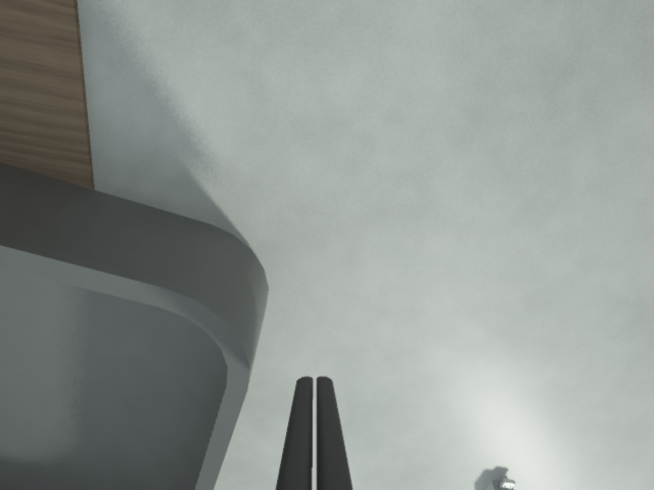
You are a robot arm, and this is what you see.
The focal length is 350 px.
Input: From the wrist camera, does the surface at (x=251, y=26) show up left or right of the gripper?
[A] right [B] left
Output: B
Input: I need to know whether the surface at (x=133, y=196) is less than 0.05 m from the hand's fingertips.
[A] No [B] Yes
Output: A
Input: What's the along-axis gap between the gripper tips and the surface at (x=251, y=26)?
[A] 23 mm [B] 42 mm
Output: B
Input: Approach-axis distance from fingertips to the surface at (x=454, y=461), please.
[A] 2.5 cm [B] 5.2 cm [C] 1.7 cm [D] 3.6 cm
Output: D
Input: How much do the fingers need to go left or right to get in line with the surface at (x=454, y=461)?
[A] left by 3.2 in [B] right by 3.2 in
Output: B
